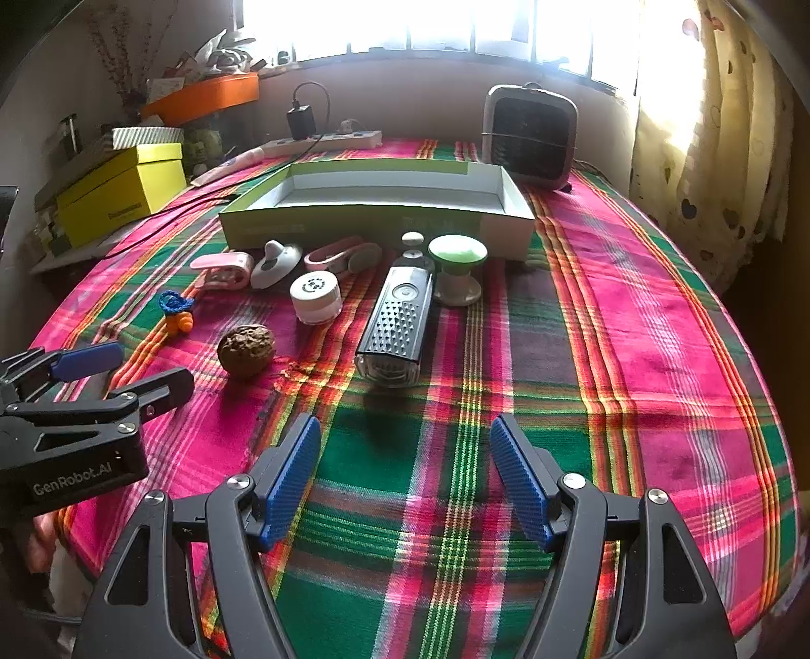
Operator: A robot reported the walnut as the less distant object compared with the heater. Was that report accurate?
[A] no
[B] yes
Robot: B
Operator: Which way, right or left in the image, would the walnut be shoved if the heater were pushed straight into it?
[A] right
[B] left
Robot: B
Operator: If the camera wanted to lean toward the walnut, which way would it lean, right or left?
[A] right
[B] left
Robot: B
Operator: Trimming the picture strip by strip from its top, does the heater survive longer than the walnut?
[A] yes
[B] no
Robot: B
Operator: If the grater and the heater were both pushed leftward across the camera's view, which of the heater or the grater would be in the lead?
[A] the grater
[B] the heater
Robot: A
